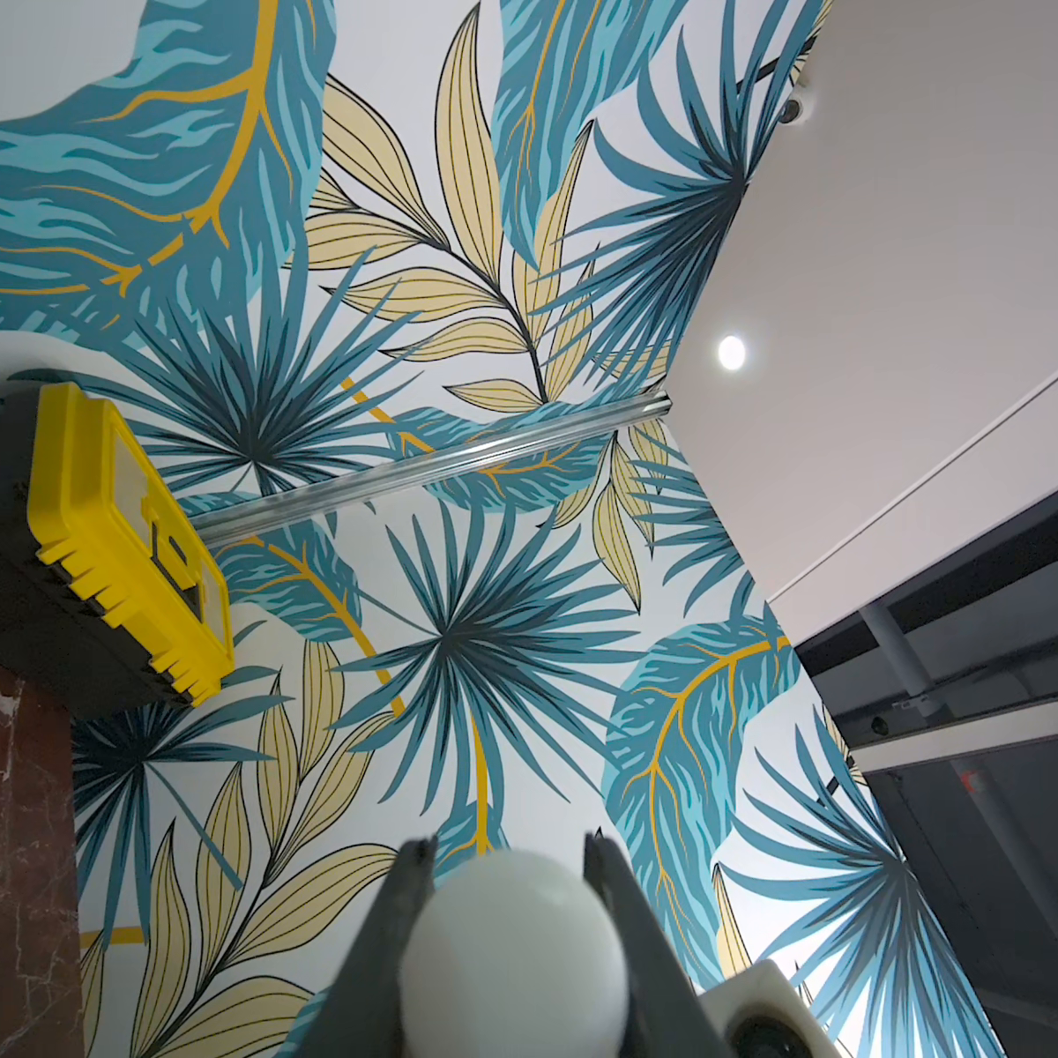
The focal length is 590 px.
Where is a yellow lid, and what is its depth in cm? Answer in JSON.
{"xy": [110, 526], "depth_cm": 51.8}
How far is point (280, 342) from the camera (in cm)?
66.4
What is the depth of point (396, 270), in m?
0.64
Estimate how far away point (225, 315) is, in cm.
60.9
